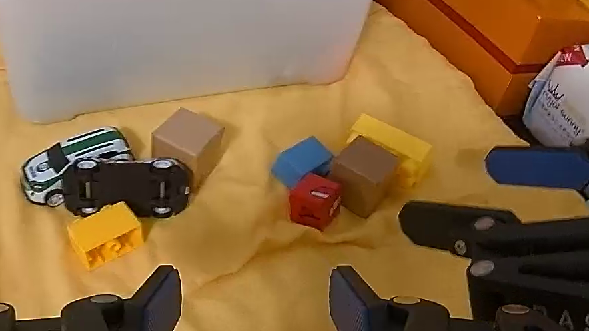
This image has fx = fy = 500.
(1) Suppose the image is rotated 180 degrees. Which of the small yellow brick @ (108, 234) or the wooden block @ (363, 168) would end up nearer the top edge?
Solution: The small yellow brick
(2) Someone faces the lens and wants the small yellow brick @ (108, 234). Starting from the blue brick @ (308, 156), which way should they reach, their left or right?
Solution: Right
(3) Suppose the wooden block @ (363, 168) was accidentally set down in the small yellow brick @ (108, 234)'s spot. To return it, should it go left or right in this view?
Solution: Right
